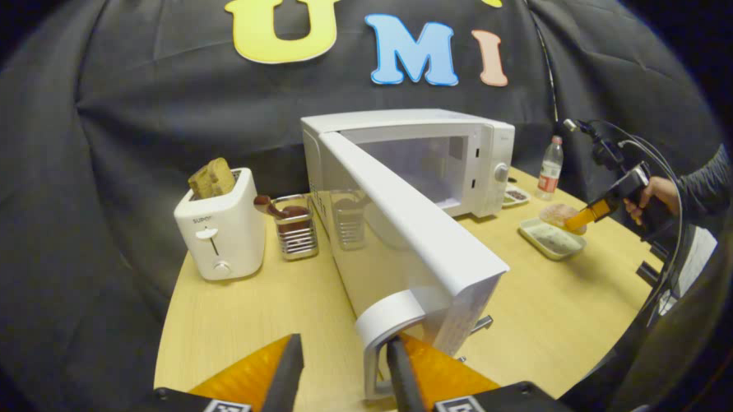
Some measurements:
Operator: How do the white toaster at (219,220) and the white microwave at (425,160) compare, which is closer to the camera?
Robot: The white toaster, it seems.
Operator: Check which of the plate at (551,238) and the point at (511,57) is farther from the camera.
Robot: I'd go with the point at (511,57).
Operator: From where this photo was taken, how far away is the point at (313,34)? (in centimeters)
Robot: Looks like 59.2 cm.
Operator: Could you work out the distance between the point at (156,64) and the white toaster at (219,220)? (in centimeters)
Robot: About 55.5 cm, straight-line.
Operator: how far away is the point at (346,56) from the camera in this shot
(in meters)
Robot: About 0.661 m from the camera.
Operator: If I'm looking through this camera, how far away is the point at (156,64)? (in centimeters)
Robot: I'd say 42.1 cm.
